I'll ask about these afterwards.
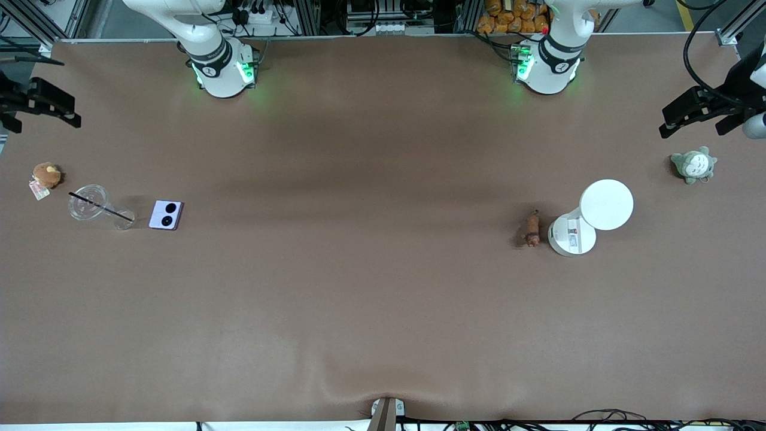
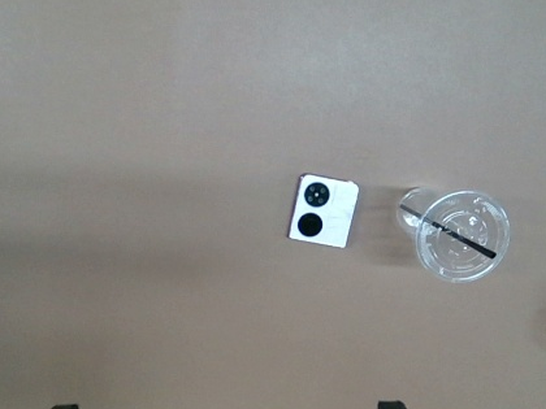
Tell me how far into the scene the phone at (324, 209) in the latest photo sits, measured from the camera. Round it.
65 cm
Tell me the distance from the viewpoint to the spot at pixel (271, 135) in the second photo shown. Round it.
63 cm
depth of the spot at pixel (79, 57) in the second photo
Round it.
61 cm
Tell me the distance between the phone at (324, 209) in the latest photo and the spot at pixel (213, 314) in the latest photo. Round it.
21 cm
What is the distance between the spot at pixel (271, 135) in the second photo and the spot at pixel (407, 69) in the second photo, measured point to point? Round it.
18 cm
